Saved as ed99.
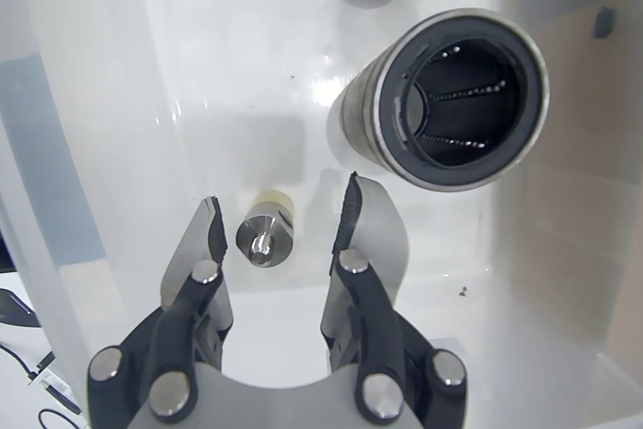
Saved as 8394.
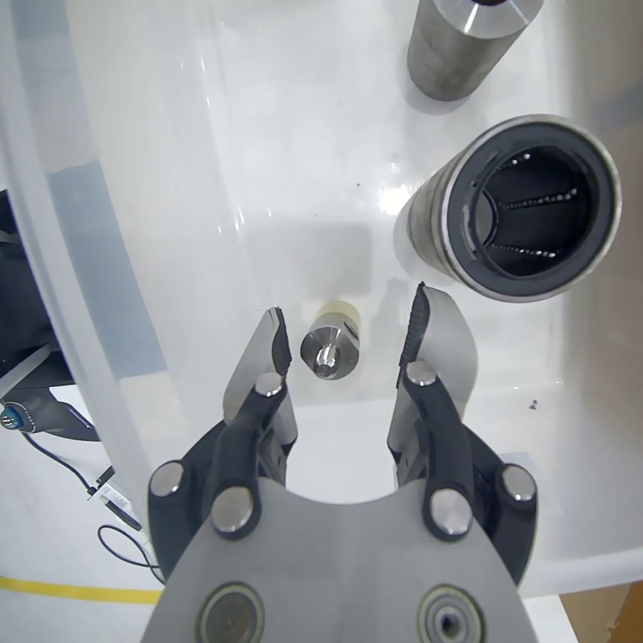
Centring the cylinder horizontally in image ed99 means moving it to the left.
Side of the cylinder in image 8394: right.
